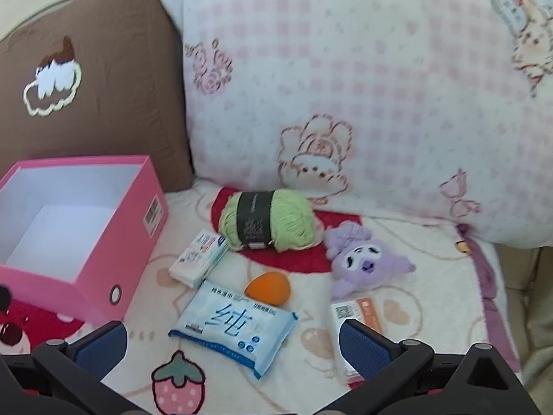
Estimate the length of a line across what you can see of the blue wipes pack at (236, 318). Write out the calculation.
True size ≈ 6.9 cm
Edge pixels: (220, 352), (247, 297)
Size in the image = sqrt((247 - 220)^2 + (352 - 297)^2) = 61 px
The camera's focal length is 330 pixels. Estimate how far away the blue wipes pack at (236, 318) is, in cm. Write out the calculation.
Distance from the camera = focal length * true size / size in the image = 330 * 6.9 / 61 = 37.3 cm
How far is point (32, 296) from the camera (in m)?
0.393
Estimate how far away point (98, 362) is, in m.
0.103
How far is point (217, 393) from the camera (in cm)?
32.3
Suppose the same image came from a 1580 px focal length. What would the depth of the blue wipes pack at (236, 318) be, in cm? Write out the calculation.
Distance from the camera = focal length * true size / size in the image = 1580 * 6.9 / 61 = 178.7 cm
